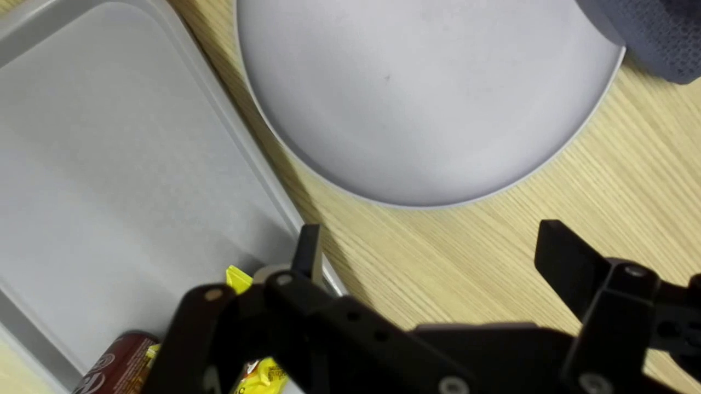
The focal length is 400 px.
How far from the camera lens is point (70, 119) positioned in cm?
30.8

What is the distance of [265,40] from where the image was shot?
11.10 inches

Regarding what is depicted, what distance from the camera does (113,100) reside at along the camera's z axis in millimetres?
303

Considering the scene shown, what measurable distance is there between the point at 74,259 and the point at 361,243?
252 millimetres

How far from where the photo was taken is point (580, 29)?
0.914 ft

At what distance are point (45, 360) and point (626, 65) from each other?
0.557 meters

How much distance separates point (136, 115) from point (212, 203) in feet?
0.289

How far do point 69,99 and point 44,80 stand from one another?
0.021 m

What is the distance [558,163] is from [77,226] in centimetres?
40.0

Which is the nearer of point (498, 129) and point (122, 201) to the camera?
point (498, 129)

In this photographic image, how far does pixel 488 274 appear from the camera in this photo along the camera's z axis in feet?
1.156

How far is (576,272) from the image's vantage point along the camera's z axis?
0.432ft

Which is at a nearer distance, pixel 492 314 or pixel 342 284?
pixel 342 284

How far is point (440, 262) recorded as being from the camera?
349 millimetres

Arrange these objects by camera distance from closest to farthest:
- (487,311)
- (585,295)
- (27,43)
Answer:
(585,295) < (27,43) < (487,311)

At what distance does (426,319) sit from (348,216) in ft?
0.413

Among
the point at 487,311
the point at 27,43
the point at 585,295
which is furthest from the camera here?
the point at 487,311

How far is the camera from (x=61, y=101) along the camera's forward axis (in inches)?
11.93

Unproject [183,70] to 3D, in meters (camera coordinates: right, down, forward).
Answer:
(-0.126, -0.090, 0.294)

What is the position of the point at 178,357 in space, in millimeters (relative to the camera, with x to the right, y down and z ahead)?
(-37, 34, 83)

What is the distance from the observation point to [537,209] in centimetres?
33.0

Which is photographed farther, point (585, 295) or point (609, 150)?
point (609, 150)

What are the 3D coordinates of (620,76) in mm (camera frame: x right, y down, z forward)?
(196, -85, 294)
